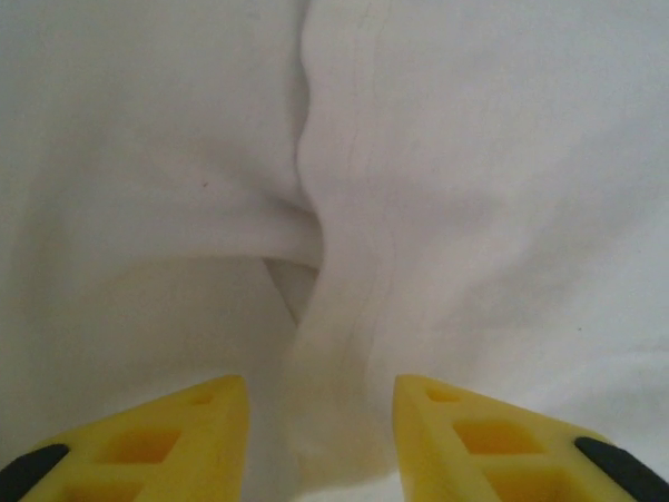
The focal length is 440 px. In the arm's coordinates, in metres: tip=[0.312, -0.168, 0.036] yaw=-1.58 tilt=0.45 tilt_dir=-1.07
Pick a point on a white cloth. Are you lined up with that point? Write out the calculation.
White cloth: at (476, 167)
Spot straight below the gripper: (301, 371)
Offset right in the image ~ 0.051 m
Offset up in the image ~ 0.045 m
Image right, in the arm's axes = (cos(yaw), sin(yaw)) = (cos(-1.58), sin(-1.58)) = (-0.009, -1.000)
Image up, in the arm's axes = (-sin(yaw), cos(yaw)) = (1.000, -0.009)
Move = offset right * image right + offset up * image up = 0.051 * (-0.009, -1.000) + 0.045 * (1.000, -0.009) = (0.045, -0.051) m
Target = tip + move = (0.312, -0.168) + (0.045, -0.051) = (0.357, -0.219) m
Length of the move = sqrt(0.045**2 + (-0.051)**2) = 0.068 m
Lined up (within 0.02 m)? 0.068 >= 0.02, so no
